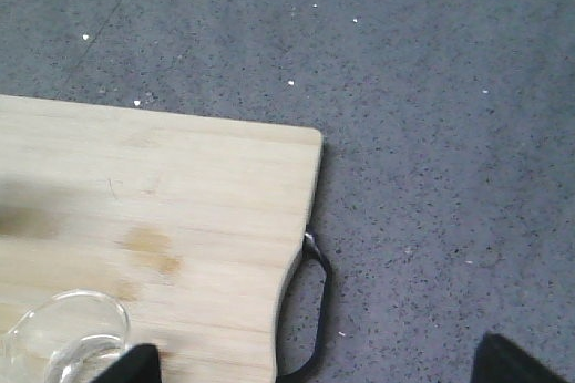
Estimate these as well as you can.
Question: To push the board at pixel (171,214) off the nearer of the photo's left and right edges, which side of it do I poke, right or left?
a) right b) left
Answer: a

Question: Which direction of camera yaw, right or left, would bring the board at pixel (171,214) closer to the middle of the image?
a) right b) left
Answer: b

